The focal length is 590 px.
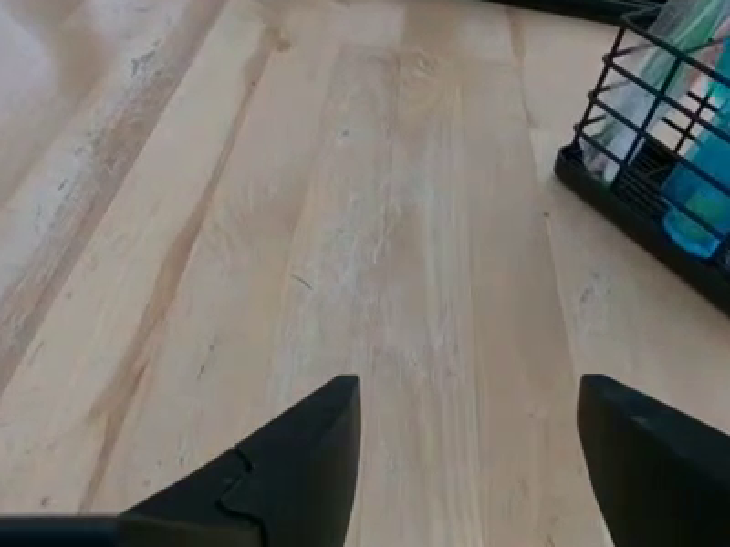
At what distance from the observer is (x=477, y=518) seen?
0.217 m

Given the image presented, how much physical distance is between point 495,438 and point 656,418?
168mm

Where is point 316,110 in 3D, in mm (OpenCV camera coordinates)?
(-30, -106, 393)

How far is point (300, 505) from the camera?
68 millimetres

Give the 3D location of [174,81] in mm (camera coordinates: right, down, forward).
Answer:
(-122, -124, 396)

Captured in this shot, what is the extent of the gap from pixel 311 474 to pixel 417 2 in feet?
1.753

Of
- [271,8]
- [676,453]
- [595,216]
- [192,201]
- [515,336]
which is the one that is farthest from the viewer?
[271,8]

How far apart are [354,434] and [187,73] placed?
364mm

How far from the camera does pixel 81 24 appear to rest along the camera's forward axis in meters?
0.431

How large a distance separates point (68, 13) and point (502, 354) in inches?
15.30

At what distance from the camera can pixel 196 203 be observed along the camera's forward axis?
12.58 inches

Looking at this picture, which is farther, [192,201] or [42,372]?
[192,201]

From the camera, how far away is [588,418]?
3.82 inches

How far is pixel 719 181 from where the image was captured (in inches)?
11.29

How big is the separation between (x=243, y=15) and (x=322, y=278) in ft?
0.917

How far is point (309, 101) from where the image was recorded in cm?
39.9

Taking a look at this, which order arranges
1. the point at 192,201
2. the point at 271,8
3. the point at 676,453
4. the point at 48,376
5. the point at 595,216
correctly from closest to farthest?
the point at 676,453, the point at 48,376, the point at 192,201, the point at 595,216, the point at 271,8

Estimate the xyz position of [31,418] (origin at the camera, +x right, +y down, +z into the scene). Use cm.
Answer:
(-12.4, 5.5, 22.8)

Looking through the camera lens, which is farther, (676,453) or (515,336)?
(515,336)

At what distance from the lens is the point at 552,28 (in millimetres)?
535

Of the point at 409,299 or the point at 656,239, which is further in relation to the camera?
the point at 656,239

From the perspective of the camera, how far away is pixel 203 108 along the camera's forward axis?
1.243ft

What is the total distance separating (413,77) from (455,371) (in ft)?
0.847
